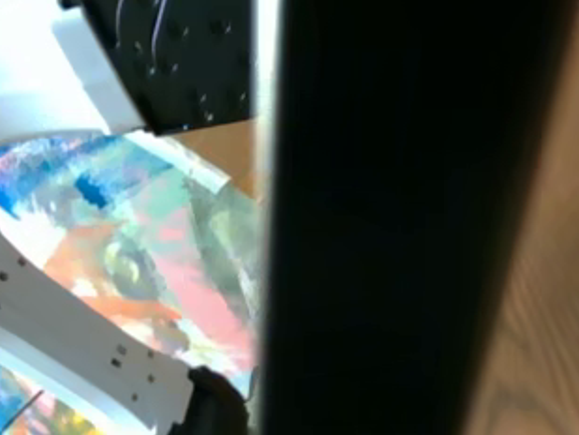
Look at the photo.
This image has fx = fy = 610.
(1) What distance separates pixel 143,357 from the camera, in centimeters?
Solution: Pixel 143,357 sits about 41.4 cm away.
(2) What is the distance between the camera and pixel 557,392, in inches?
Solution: 14.4 in or so.
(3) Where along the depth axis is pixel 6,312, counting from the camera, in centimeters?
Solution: The depth is 36.3 cm.
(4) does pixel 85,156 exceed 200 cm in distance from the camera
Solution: No
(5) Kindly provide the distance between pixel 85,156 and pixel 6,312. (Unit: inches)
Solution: Roughly 25.3 in.
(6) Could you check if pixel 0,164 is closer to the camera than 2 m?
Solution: Yes
